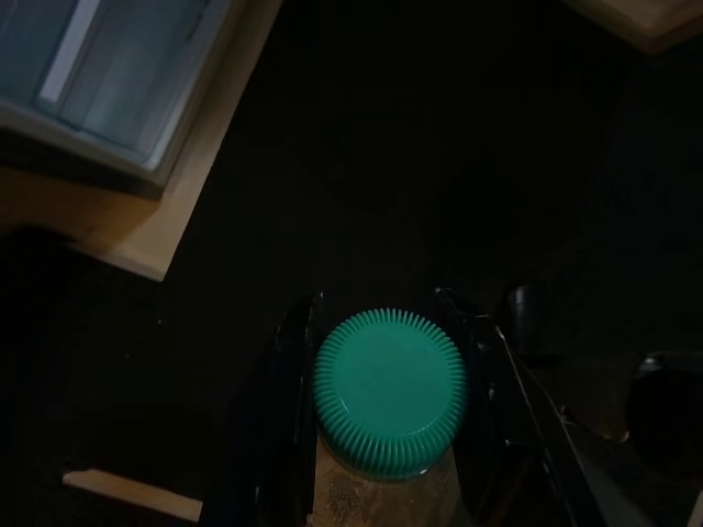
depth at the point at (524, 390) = 7.4 cm.
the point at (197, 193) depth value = 69.8 cm.
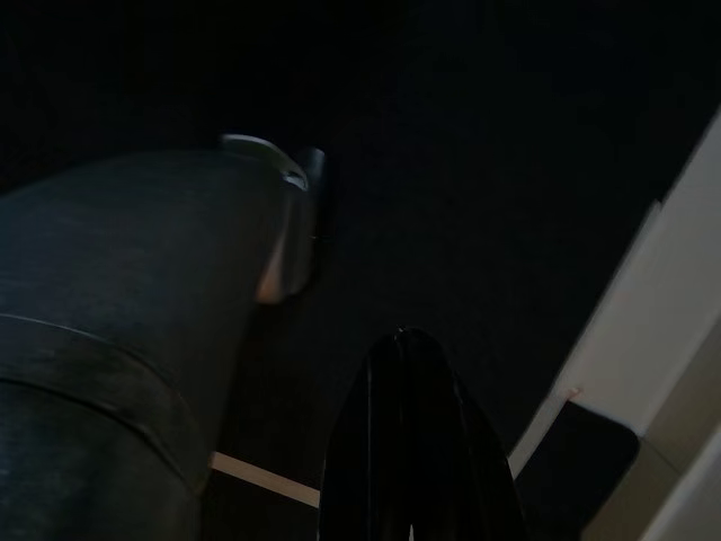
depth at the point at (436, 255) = 62.0 cm.
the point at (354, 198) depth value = 60.9 cm.
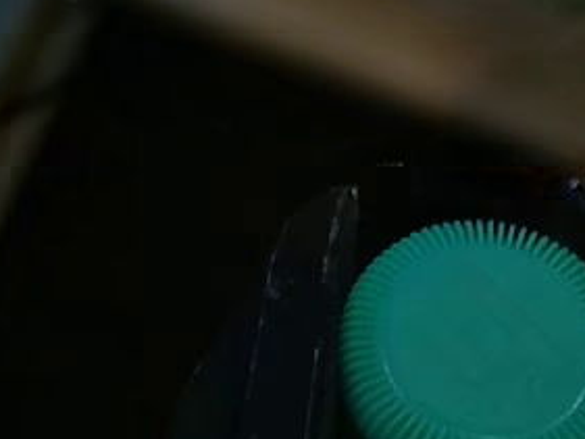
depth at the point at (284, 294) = 8.1 cm.
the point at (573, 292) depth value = 8.0 cm.
